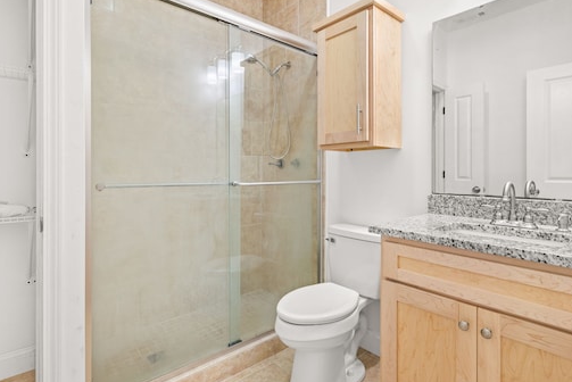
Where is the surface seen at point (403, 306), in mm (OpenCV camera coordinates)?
(442, 430, 1220)

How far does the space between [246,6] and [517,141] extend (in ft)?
7.35

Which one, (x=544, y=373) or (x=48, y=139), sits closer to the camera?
(x=544, y=373)

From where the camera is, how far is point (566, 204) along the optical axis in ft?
4.05

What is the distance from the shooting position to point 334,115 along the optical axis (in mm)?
1757

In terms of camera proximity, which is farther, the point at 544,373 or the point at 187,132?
the point at 187,132

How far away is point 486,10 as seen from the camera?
4.62 ft

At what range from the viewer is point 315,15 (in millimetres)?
2238

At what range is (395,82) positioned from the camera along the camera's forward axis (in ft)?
5.58

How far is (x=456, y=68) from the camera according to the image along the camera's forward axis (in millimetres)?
1529

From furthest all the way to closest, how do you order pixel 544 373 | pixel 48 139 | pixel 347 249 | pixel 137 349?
pixel 347 249
pixel 137 349
pixel 48 139
pixel 544 373

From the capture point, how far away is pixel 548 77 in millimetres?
1266

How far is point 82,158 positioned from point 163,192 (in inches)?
15.4

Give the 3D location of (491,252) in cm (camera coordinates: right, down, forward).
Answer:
(62, 18, 96)

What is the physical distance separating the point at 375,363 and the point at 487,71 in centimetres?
168

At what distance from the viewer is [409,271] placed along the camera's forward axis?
3.93 feet

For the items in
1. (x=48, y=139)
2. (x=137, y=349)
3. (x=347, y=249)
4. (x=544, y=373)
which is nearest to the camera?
(x=544, y=373)

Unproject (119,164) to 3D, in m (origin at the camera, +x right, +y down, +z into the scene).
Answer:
(-0.74, -0.12, 1.46)

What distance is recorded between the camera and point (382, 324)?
1286mm

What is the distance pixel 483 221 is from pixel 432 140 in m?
0.47

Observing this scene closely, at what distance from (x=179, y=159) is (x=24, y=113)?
77 centimetres

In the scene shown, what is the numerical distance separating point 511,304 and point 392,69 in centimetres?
124

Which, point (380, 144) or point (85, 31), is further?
point (380, 144)
